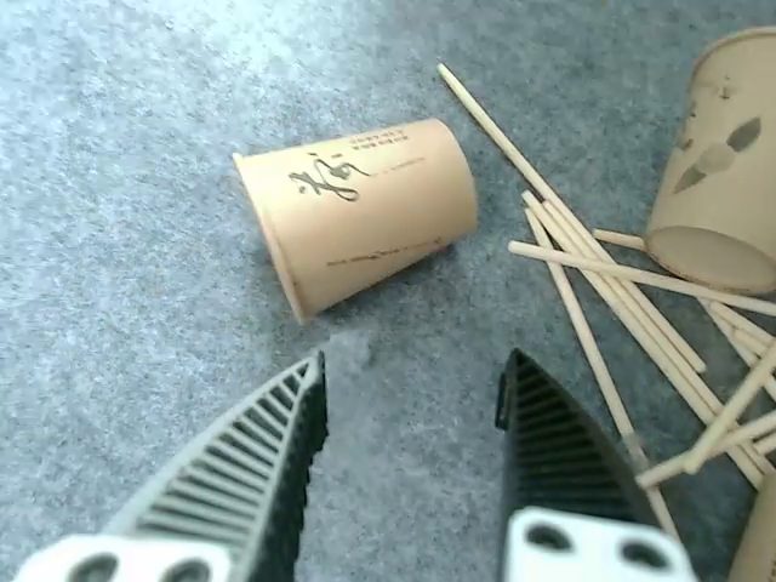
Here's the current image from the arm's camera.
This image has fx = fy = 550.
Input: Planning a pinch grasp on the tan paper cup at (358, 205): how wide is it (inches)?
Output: About 2.0 inches
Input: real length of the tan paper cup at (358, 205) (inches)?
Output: About 3.0 inches
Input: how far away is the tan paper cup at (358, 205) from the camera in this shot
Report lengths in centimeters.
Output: About 18.3 centimeters
